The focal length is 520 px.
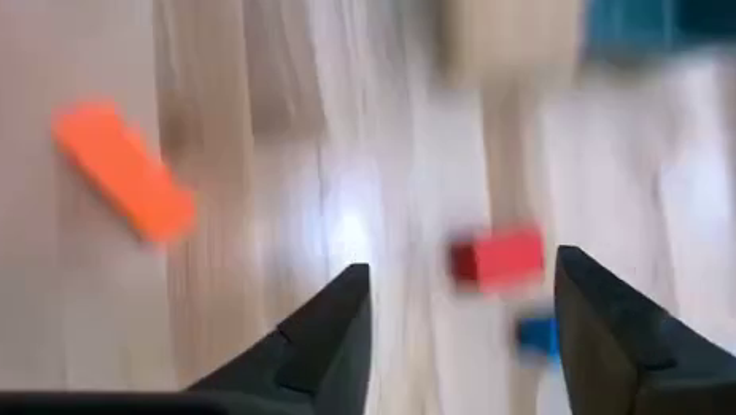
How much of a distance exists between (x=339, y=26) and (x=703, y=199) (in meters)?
0.274

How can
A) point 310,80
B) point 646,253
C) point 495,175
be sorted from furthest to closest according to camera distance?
point 646,253
point 495,175
point 310,80

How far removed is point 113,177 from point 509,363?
0.224 metres

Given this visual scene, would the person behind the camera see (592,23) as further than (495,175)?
Yes

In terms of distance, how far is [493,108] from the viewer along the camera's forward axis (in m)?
0.307

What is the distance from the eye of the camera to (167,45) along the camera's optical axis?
0.256 meters

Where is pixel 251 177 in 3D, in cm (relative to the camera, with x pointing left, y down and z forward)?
(5.8, -1.5, 26.1)

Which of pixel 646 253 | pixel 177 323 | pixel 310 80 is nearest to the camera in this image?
pixel 177 323

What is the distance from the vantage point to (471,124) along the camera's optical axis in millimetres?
301

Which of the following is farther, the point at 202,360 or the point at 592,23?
the point at 592,23

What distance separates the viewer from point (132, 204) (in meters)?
0.216

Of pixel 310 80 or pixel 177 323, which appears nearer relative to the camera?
pixel 177 323

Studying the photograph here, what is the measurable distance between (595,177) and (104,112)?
277 mm

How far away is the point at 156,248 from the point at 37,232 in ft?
0.162

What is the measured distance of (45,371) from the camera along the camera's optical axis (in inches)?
8.94

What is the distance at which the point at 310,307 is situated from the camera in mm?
82

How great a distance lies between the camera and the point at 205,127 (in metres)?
0.257

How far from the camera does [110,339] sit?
0.773 ft

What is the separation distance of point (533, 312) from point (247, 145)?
18.7cm

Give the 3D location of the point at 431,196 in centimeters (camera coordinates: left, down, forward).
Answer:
(-3.6, -0.6, 28.9)

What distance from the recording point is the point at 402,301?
278mm

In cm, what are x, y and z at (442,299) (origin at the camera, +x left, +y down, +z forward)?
(-4.1, 5.1, 28.4)

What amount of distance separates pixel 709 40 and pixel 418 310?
0.758 feet
